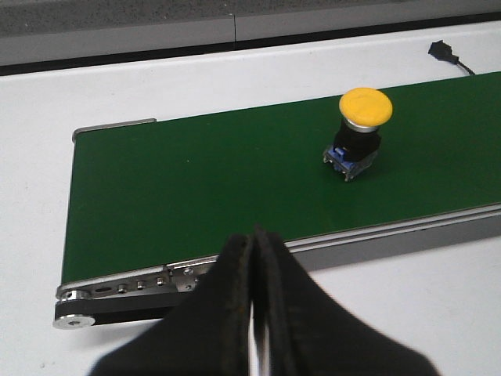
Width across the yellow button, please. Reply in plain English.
That'd be about 3.6 cm.
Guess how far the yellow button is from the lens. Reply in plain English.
The yellow button sits about 27.6 cm away.
